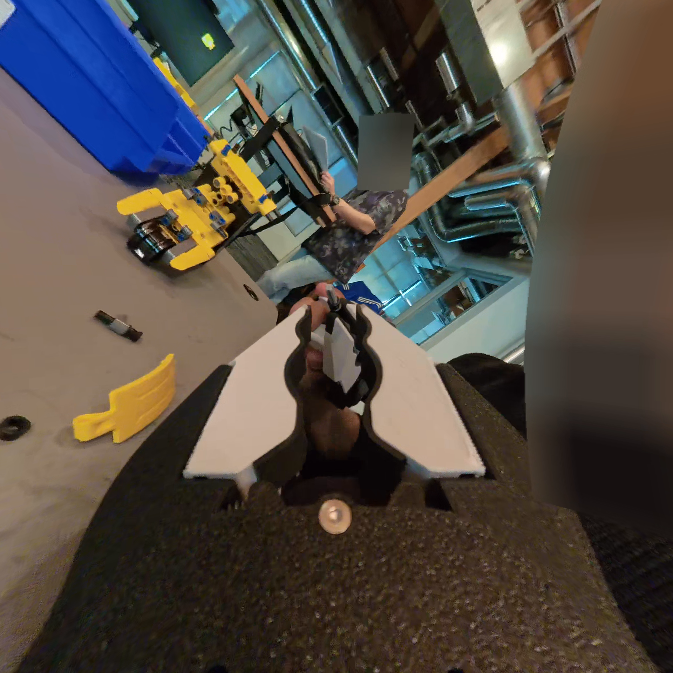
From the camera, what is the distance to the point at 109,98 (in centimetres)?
26.4

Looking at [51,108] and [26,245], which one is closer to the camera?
[26,245]

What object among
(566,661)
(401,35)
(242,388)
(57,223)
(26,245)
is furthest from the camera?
(401,35)

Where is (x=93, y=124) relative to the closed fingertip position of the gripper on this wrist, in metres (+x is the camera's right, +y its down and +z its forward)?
(-0.235, -0.190, 0.121)

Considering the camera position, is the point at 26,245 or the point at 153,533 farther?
the point at 26,245

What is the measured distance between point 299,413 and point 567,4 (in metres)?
3.604

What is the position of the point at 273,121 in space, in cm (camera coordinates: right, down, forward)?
(-29.3, -99.6, 130.9)

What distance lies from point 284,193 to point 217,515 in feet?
8.652

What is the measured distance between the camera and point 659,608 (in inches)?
5.98

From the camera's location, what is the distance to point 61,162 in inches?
9.09

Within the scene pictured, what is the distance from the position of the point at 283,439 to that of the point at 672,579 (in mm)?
240

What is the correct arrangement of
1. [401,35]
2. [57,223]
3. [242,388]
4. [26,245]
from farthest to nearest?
[401,35] > [57,223] > [26,245] > [242,388]

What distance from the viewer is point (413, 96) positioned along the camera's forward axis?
369.4 cm

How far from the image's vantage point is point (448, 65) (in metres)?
2.239

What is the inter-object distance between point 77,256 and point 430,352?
3.099 m

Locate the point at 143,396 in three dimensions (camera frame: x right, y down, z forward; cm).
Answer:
(-9.1, 2.8, 13.2)

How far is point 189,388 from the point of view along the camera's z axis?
0.611ft

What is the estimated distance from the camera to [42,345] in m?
0.123

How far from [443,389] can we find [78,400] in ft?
0.487

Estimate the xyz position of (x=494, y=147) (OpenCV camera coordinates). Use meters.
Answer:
(1.437, -1.727, 2.575)

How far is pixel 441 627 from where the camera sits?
4.0cm

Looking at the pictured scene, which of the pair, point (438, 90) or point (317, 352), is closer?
point (317, 352)

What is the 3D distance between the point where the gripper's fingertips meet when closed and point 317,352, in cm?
9.0

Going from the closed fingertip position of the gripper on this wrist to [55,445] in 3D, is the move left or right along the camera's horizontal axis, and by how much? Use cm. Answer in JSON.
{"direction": "left", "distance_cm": 10.4}

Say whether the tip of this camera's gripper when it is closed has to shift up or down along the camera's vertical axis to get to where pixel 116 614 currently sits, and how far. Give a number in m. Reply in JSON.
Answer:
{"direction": "down", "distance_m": 0.055}

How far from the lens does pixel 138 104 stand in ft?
0.887

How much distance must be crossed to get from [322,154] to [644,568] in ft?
6.144
